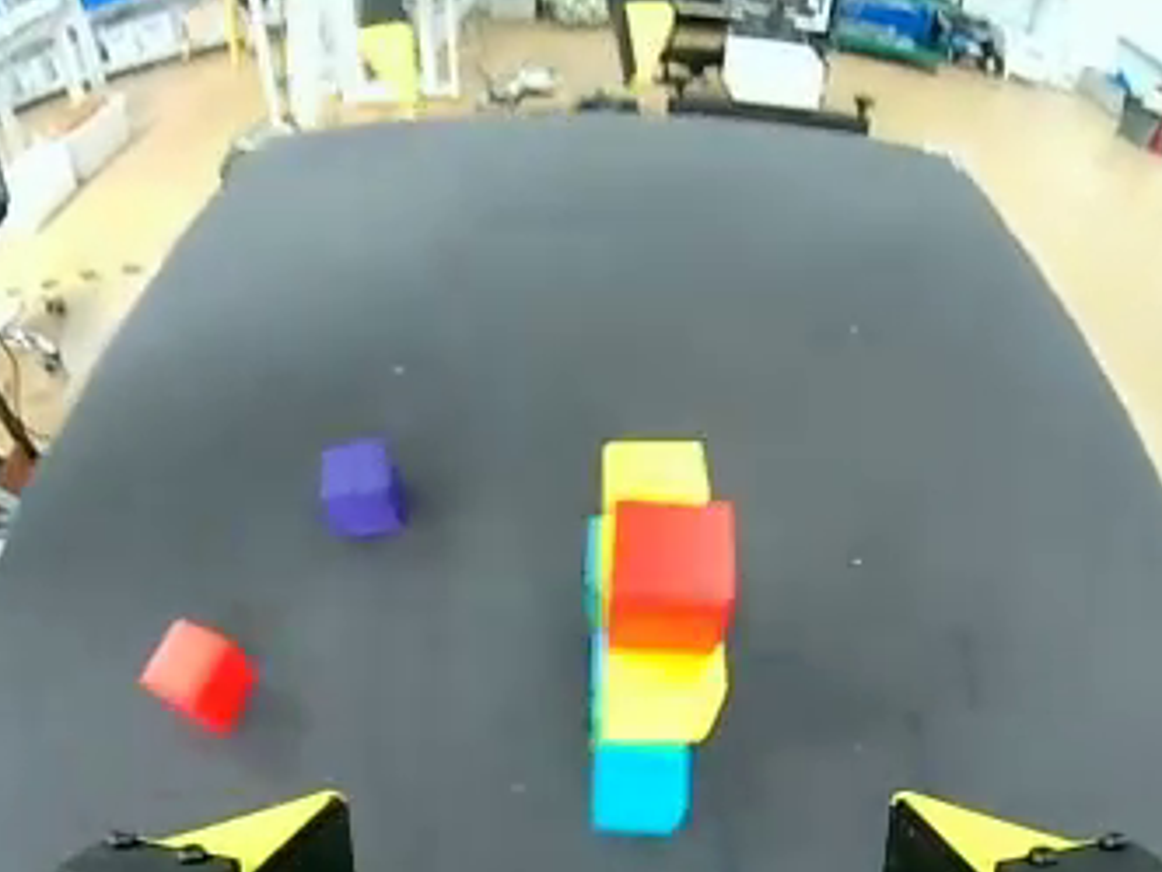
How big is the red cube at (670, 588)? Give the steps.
Actual size ≈ 3.6 cm
Endpoints: (670, 506), (670, 649)
Apparent size = 649 - 506 = 143 px
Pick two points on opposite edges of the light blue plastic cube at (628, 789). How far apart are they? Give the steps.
Actual size ≈ 3.1 cm
Endpoints: (593, 789), (687, 789)
Apparent size = 687 - 593 = 94 px
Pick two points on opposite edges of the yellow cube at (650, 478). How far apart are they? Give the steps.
Actual size ≈ 3.2 cm
Endpoints: (603, 478), (705, 478)
Apparent size = 705 - 603 = 102 px
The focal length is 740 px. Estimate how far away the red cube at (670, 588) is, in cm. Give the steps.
Depth = focal length · actual size / apparent size = 740 · 3.6 / 143 = 18.6 cm
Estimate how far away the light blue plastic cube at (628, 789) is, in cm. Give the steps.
Depth = focal length · actual size / apparent size = 740 · 3.1 / 94 = 24.4 cm
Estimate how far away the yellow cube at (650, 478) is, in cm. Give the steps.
Depth = focal length · actual size / apparent size = 740 · 3.2 / 102 = 23.2 cm
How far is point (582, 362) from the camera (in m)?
0.392
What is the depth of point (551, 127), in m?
0.571
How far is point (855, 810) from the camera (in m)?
0.261
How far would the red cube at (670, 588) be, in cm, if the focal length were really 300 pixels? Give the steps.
Depth = focal length · actual size / apparent size = 300 · 3.6 / 143 = 7.6 cm
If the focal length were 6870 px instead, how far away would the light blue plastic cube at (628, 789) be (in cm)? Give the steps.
Depth = focal length · actual size / apparent size = 6870 · 3.1 / 94 = 226.6 cm
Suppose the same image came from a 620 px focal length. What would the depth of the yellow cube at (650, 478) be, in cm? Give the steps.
Depth = focal length · actual size / apparent size = 620 · 3.2 / 102 = 19.5 cm
